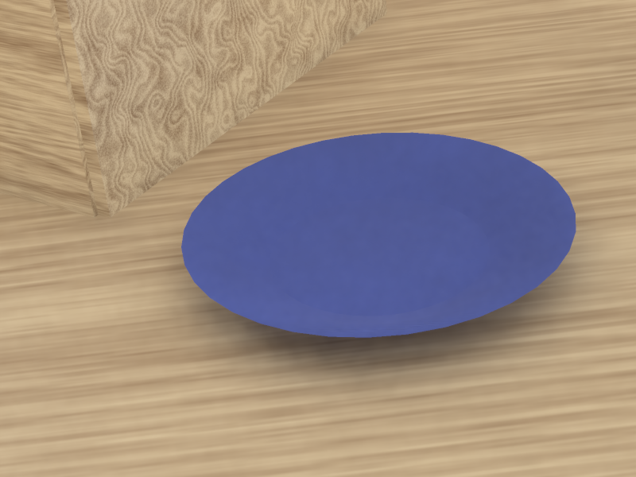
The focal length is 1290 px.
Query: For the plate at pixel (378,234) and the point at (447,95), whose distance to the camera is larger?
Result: The point at (447,95).
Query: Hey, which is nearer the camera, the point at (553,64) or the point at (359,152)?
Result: The point at (359,152).
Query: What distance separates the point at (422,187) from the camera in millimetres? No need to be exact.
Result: Around 707 mm.
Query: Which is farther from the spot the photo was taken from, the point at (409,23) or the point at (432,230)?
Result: The point at (409,23).
